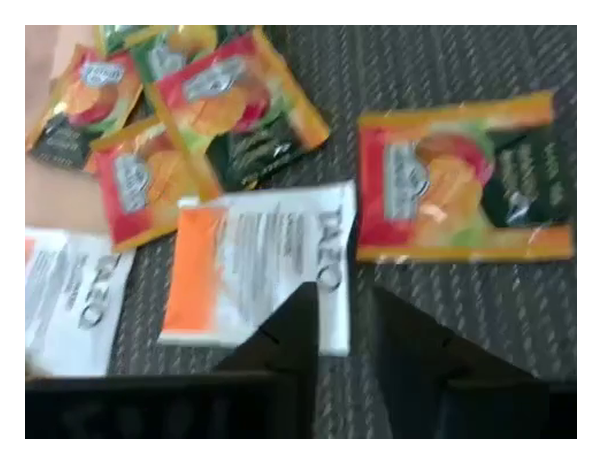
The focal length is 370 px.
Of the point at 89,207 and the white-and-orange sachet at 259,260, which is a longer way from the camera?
the point at 89,207
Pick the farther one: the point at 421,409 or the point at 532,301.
the point at 532,301
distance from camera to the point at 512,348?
12.6 cm
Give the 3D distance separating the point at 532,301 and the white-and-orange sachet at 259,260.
10.4 cm
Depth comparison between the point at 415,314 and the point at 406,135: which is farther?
the point at 406,135
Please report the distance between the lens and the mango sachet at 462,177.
14.7 cm
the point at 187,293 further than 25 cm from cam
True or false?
false
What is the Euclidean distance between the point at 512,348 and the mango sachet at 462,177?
6.7 cm
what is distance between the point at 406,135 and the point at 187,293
11.5 cm
